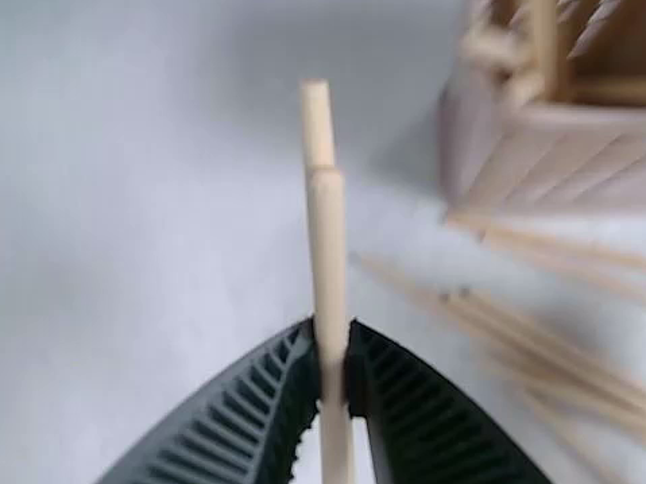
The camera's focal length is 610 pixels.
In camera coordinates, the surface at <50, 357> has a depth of 31.7 centimetres.
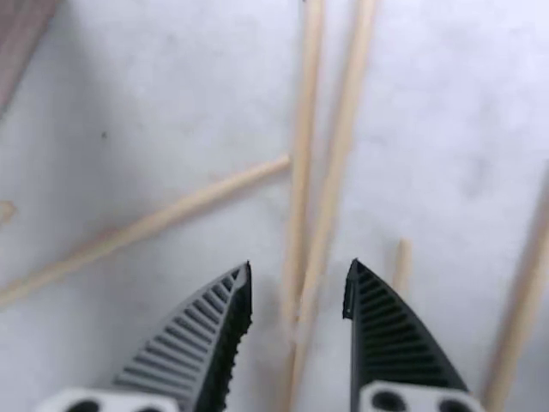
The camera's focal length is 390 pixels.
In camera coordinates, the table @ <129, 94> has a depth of 12.9 centimetres.
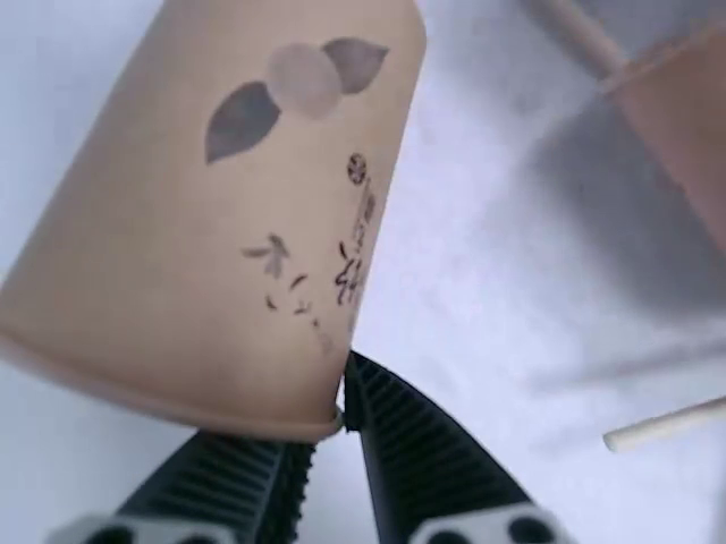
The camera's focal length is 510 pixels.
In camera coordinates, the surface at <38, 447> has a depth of 19.3 centimetres.
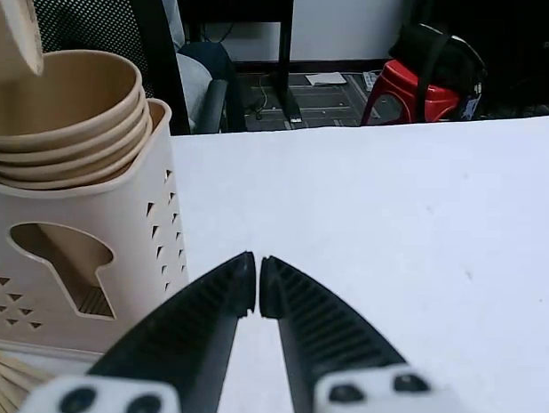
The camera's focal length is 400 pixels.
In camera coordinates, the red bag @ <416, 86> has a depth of 115.2 centimetres.
